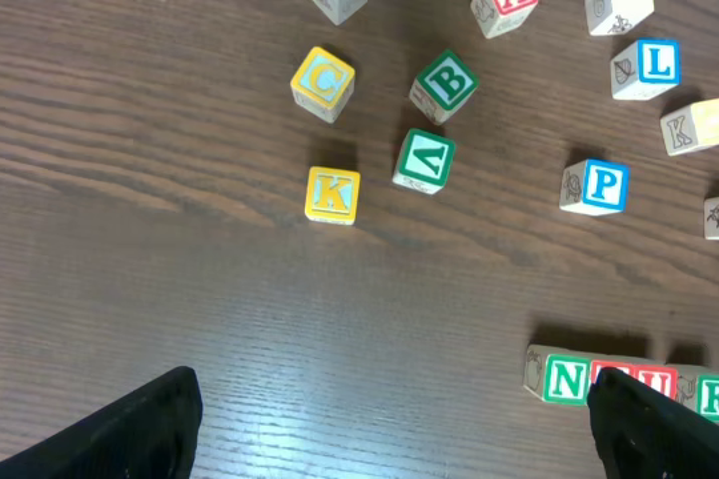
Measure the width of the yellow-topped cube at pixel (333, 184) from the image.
29 mm
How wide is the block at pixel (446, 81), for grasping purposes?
38 mm
